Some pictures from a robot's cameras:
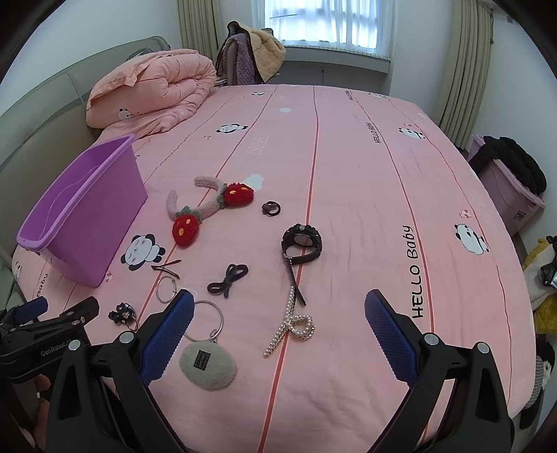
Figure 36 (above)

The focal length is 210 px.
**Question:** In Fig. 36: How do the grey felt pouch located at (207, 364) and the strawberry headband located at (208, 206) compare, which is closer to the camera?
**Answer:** grey felt pouch

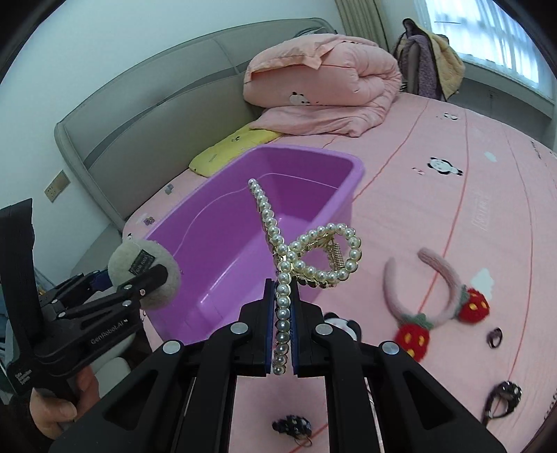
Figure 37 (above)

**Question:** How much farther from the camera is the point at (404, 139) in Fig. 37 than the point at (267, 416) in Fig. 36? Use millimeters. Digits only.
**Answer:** 431

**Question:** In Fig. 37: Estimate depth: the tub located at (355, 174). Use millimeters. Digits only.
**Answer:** 279

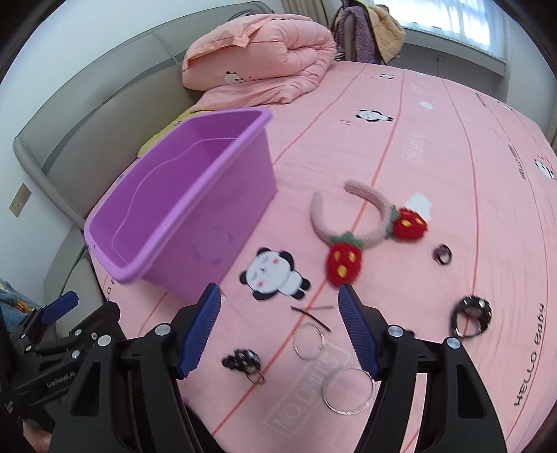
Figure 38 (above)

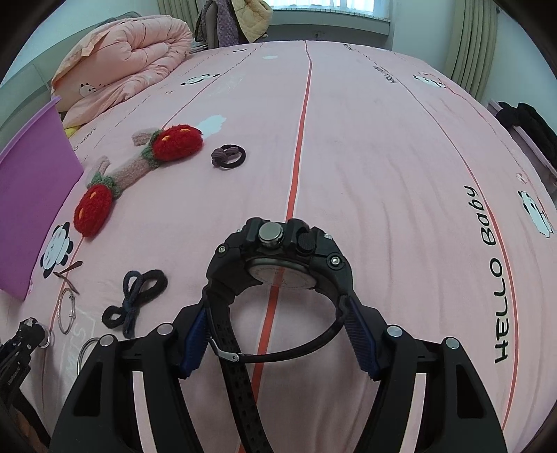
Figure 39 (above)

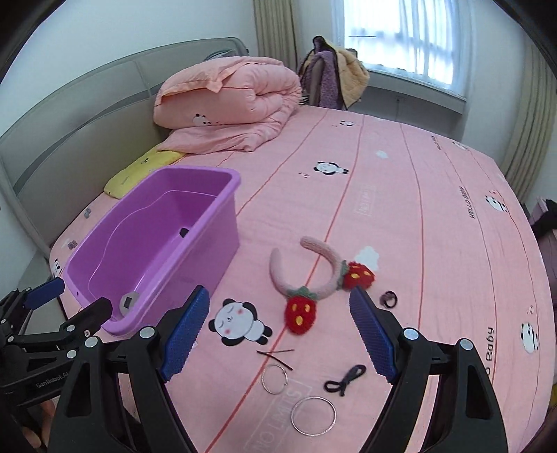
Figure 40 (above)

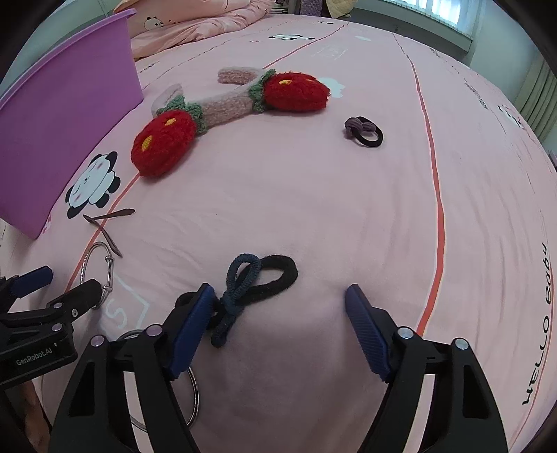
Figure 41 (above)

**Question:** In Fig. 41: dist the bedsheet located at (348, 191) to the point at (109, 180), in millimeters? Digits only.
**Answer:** 229

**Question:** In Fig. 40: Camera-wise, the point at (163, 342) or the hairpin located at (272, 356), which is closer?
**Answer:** point at (163, 342)

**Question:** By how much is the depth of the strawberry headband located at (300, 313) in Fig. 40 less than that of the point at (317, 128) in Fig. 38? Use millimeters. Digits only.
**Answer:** 241

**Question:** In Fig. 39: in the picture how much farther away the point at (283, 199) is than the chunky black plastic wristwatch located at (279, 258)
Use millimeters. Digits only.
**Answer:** 101

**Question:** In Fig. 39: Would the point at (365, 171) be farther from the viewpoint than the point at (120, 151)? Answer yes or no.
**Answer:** no

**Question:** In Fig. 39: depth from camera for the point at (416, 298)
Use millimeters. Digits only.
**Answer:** 129

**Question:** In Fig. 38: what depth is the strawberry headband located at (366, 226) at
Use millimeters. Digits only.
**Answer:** 365

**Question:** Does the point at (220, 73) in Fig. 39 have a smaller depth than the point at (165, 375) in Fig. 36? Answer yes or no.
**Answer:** no

